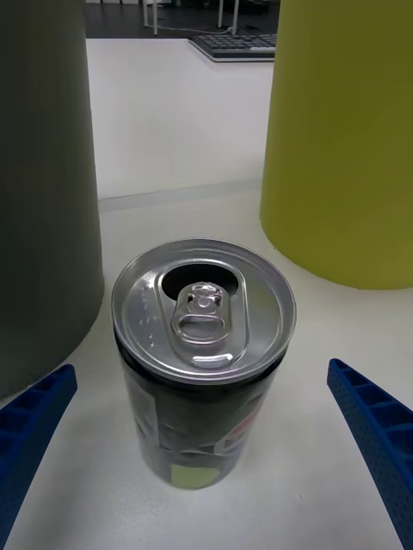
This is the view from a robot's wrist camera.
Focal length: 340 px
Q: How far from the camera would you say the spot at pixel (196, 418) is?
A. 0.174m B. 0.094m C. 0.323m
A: B.
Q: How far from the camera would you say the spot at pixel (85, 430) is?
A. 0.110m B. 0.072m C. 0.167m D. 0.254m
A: C.
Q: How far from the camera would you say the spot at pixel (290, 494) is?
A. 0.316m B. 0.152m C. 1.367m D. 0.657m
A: B.
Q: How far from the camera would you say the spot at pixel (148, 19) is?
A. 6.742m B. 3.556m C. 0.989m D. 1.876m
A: B.
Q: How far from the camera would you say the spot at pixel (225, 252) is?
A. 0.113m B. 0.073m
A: A.
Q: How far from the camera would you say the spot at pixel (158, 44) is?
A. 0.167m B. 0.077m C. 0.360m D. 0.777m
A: D.
